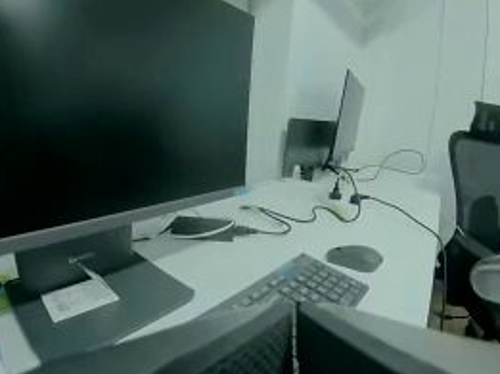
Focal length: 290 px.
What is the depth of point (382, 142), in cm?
196.0
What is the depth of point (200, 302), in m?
0.37
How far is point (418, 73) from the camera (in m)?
1.84
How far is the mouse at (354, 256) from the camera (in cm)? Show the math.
Real size ≈ 10.2 cm
Edges: (328, 250), (381, 263)
Size in pixels = √((381 - 328)² + (263 - 250)²) = 55 px
Depth = focal length × real size / size in pixels = 290 × 10.2 / 55 = 53.8 cm
